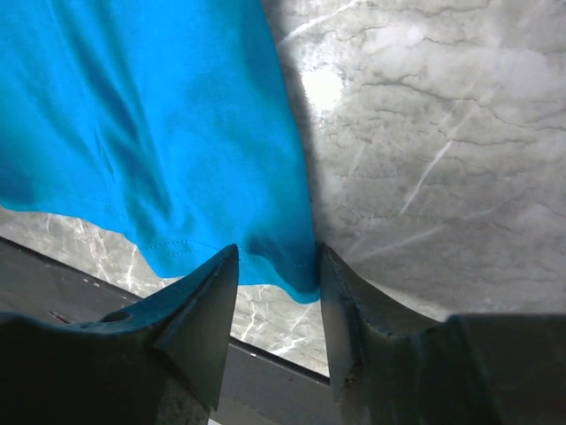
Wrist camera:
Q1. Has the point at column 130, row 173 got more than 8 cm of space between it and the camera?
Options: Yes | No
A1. Yes

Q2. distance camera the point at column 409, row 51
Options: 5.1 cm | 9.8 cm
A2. 9.8 cm

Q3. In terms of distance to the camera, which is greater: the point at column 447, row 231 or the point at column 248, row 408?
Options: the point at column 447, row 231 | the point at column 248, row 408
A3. the point at column 248, row 408

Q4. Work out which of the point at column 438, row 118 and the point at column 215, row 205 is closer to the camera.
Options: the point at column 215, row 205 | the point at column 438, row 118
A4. the point at column 438, row 118

